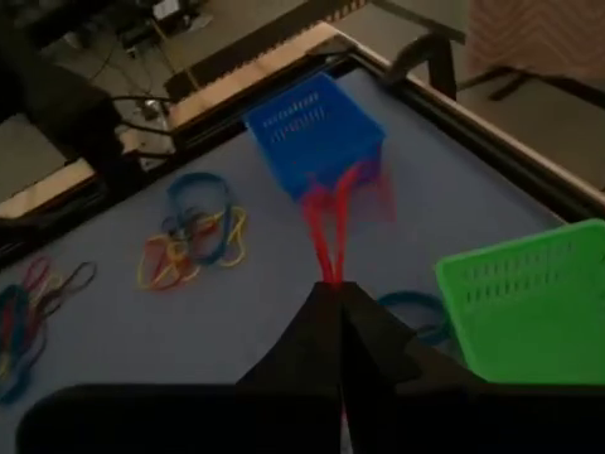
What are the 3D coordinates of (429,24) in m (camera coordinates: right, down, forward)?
(0.693, -1.108, 2.244)

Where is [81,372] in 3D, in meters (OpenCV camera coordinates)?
(-0.218, 0.144, 0.398)

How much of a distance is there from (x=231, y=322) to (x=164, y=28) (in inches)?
148.61

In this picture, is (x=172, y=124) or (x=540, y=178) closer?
(x=540, y=178)

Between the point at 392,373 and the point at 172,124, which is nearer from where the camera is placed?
the point at 392,373

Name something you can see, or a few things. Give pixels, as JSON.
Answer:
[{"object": "red rubber band", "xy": [327, 233]}]

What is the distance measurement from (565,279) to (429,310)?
9.9cm

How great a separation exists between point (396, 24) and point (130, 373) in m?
2.462

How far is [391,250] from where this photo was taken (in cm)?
37.3

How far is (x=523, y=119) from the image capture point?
1561 millimetres

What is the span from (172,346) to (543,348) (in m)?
0.308

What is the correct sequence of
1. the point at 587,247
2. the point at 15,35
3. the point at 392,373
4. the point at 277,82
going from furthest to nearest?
the point at 277,82 → the point at 15,35 → the point at 587,247 → the point at 392,373

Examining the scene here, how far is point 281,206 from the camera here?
45.5cm

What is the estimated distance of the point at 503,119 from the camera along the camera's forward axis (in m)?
1.594

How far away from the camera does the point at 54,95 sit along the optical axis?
0.464 meters

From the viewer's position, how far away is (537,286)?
30.0 centimetres

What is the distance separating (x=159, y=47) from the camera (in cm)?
333.2

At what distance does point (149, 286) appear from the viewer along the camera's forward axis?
44.2 cm
